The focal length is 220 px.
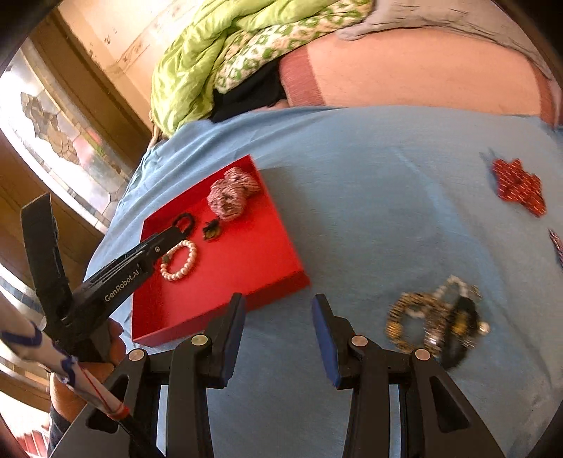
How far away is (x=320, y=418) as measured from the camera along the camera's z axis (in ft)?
0.444

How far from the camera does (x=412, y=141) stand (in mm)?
262

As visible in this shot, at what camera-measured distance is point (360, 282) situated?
0.636 ft

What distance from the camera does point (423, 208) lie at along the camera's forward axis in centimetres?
20.3

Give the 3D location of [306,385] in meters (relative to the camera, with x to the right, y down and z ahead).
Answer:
(0.025, 0.124, 0.158)

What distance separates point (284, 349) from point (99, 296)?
16.1 cm

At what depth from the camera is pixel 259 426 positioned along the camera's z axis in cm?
14.5

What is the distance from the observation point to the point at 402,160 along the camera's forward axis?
0.250 m

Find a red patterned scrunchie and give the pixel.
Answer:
(517, 187)

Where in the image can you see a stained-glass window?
(53,141)

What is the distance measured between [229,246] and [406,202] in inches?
8.98

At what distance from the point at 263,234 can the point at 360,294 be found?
0.457ft

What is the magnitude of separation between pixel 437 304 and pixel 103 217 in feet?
3.876

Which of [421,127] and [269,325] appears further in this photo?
[421,127]

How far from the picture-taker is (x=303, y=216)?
0.869 ft

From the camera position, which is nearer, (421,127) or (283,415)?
(283,415)

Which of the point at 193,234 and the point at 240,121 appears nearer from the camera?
the point at 193,234

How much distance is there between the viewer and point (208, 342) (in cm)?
7.6

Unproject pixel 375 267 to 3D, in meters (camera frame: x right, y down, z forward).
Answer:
(0.096, 0.024, 0.195)
